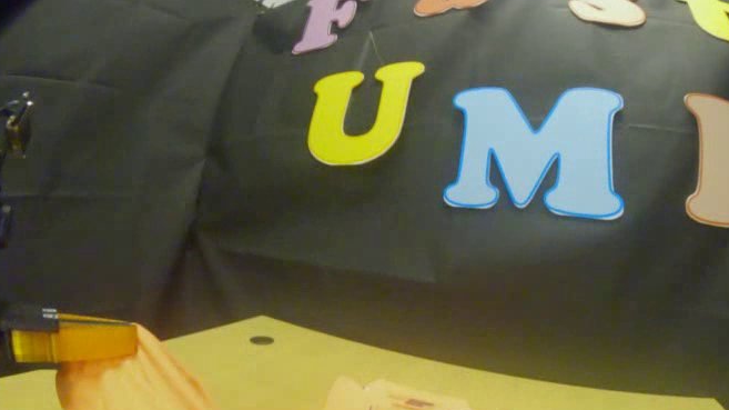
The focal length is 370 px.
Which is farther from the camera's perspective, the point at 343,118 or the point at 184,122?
the point at 184,122

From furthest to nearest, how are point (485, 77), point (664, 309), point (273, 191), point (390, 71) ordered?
1. point (273, 191)
2. point (390, 71)
3. point (485, 77)
4. point (664, 309)

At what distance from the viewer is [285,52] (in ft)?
3.418

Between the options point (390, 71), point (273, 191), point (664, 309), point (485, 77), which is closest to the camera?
point (664, 309)

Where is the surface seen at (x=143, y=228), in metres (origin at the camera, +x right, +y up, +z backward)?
(-0.624, -0.029, -0.859)

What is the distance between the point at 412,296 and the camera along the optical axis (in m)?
0.704

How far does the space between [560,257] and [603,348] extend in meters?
0.219

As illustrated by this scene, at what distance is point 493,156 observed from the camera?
0.672 metres

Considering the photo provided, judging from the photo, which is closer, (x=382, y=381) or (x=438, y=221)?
(x=382, y=381)

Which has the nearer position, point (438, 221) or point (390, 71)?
point (438, 221)

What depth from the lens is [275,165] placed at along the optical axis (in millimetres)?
926

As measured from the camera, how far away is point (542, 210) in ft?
1.970

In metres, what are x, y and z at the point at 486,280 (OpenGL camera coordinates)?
(0.231, -0.159, -0.630)

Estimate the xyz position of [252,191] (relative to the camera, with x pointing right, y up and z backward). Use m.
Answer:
(-0.310, 0.053, -0.955)

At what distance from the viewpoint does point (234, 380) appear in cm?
50.3

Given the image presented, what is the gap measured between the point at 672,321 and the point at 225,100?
1392 millimetres

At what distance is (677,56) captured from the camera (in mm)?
483

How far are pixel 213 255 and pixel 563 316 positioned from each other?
95.7cm

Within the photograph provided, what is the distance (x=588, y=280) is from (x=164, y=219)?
1.065m

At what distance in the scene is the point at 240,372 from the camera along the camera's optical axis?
1.759 ft

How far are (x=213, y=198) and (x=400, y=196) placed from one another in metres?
0.615

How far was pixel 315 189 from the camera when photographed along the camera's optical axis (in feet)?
2.816

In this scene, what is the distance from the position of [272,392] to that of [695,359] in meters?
0.784
